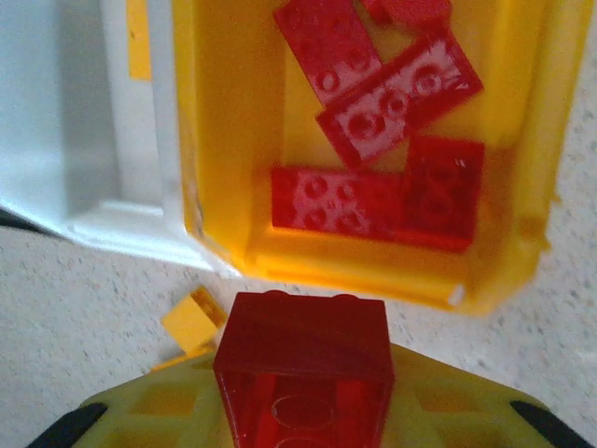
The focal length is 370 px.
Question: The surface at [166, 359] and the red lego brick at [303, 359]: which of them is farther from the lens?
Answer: the surface at [166, 359]

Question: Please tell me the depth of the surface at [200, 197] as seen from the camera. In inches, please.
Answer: around 5.4 inches

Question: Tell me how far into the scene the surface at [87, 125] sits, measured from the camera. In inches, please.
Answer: around 8.6 inches

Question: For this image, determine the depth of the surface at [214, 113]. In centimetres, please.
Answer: around 13.5 centimetres

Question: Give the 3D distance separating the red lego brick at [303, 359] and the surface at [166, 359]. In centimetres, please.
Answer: around 25.6 centimetres

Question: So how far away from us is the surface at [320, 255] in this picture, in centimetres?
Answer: around 16.9 centimetres

